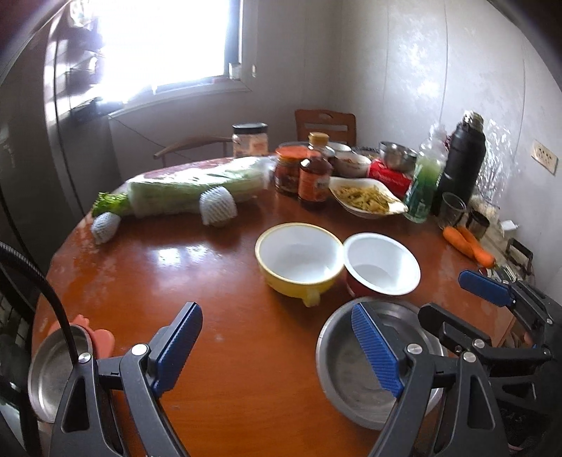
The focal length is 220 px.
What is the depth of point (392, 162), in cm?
46.0
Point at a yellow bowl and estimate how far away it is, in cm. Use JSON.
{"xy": [299, 260], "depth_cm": 31.1}
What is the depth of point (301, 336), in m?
0.227
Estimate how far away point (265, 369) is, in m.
0.196
